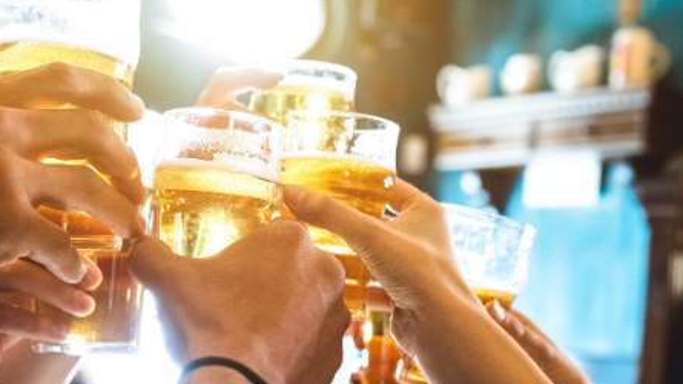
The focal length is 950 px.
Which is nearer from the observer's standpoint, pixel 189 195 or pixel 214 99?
pixel 189 195

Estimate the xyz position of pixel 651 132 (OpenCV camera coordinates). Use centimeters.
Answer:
(193, -37, 593)

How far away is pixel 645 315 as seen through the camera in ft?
17.5

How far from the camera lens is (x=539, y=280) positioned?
22.7 ft

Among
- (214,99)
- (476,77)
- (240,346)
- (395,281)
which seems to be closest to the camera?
(240,346)

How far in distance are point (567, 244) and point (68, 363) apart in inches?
225

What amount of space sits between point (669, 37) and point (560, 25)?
973 millimetres

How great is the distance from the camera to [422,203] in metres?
1.12

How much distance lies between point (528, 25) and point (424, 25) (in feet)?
2.74

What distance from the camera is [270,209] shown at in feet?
3.67

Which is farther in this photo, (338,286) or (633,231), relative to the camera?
(633,231)

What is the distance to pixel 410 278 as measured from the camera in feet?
3.22

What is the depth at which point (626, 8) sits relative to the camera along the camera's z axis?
676 cm

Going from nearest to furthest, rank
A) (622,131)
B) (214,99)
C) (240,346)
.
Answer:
(240,346)
(214,99)
(622,131)

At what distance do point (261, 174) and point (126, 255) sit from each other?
206mm

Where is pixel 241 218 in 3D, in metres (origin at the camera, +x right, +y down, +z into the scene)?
(-0.11, 0.03, 1.09)

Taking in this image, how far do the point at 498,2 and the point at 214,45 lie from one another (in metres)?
2.45

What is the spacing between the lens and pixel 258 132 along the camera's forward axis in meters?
1.09

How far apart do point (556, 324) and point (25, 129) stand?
6035 mm

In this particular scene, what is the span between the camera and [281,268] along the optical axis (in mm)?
903

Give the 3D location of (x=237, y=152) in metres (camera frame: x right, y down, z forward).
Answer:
(-0.12, -0.04, 1.07)

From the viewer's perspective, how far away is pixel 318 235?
121cm

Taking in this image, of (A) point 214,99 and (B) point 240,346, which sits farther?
(A) point 214,99
